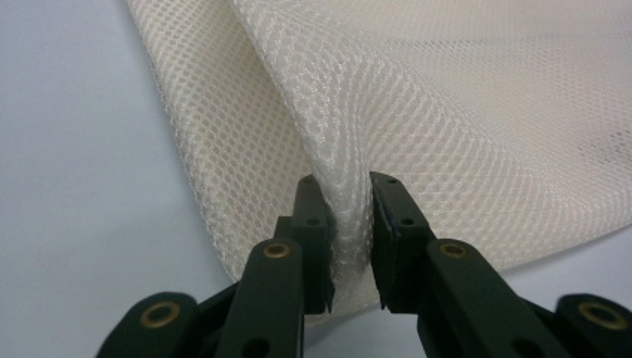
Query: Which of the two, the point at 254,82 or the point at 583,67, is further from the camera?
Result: the point at 583,67
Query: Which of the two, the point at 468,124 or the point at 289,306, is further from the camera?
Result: the point at 468,124
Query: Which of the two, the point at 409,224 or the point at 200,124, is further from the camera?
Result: the point at 200,124
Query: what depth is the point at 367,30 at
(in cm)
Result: 19.1 centimetres
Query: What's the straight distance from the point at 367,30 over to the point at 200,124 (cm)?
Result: 12.2 centimetres
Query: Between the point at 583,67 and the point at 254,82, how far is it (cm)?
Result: 24.5 centimetres
